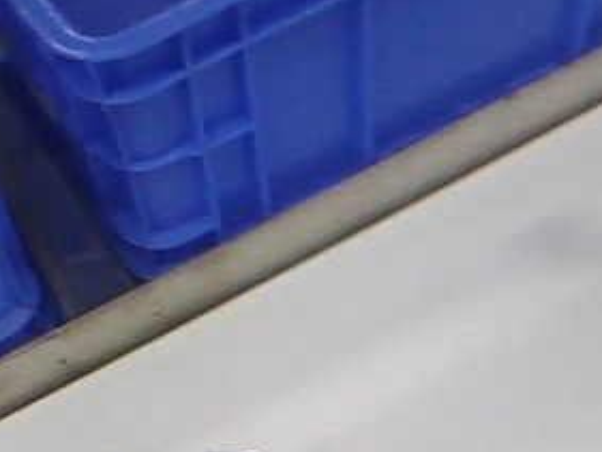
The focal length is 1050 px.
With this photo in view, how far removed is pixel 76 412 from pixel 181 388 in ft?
0.177

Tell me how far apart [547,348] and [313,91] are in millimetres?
164

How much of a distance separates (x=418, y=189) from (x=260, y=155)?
0.113 meters

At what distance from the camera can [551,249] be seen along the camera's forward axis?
1.826 feet

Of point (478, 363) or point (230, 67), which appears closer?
point (230, 67)

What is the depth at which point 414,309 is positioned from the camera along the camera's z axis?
0.539 meters

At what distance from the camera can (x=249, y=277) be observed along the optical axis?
0.557 m

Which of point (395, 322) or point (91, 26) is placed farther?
point (91, 26)

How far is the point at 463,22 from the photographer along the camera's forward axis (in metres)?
0.544

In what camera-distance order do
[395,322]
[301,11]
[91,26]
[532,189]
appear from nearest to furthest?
[301,11] < [395,322] < [532,189] < [91,26]

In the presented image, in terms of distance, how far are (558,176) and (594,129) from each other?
1.70 inches

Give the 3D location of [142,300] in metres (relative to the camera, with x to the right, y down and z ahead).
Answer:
(-0.079, 0.037, 0.524)

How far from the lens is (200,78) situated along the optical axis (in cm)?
46.4

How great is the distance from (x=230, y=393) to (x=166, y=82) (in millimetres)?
159

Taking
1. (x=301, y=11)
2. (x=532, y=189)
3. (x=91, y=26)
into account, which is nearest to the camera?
(x=301, y=11)

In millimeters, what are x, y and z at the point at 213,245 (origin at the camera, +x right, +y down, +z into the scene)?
(-45, 10, 547)

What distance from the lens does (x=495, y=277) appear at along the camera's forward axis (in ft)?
1.797

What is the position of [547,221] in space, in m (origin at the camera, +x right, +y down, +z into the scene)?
(0.126, -0.001, 0.571)

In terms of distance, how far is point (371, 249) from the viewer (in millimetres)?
571

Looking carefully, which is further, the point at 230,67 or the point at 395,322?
the point at 395,322

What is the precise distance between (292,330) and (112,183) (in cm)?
11.8

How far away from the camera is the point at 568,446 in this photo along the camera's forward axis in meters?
0.472

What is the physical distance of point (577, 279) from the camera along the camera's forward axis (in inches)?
21.29
